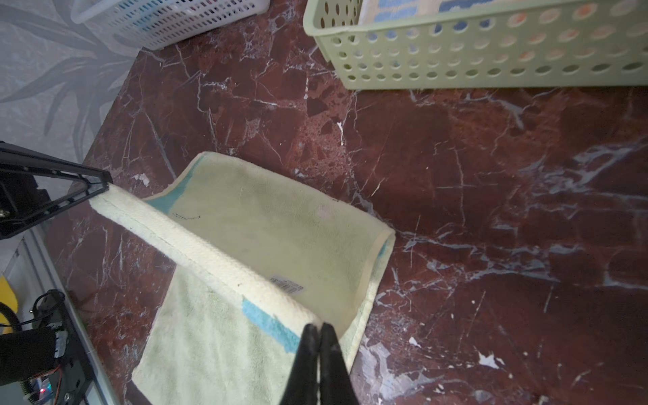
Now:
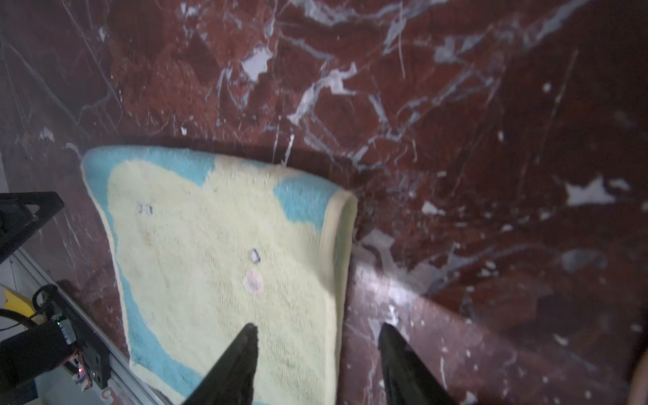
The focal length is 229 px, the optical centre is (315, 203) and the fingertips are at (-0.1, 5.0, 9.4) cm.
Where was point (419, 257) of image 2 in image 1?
[402, 369]
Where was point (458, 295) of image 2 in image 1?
[421, 401]
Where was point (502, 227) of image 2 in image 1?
[448, 366]
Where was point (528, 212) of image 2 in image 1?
[461, 361]
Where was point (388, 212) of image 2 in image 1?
[389, 335]
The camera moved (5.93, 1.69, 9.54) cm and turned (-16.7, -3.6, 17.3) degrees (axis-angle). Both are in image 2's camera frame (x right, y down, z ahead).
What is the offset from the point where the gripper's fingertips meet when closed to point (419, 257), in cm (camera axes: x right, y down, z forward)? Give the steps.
In image 1: (402, 369)
Lens distortion: small, but non-square pixels can throw off triangulation
Estimated depth: about 10.9 cm
Right of the camera: about 4.9 cm
Down from the camera: about 2.4 cm
Offset = (right, down, depth) - fingertips = (4.9, 2.4, 10.9) - (-0.1, 5.0, 9.4) = (5.0, -2.6, 1.5) cm
Would closing now pinch that exact spot? no
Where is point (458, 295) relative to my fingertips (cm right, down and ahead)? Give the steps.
In image 1: (421, 401)
Lens distortion: small, but non-square pixels can throw off triangulation
Estimated depth: about 10.4 cm
Right of the camera: about 6.5 cm
Down from the camera: about 3.9 cm
Offset = (right, down, depth) - fingertips = (6.5, 3.9, 10.4) - (-0.1, 5.0, 9.4) = (6.6, -1.1, 1.0) cm
Would closing now pinch that exact spot? no
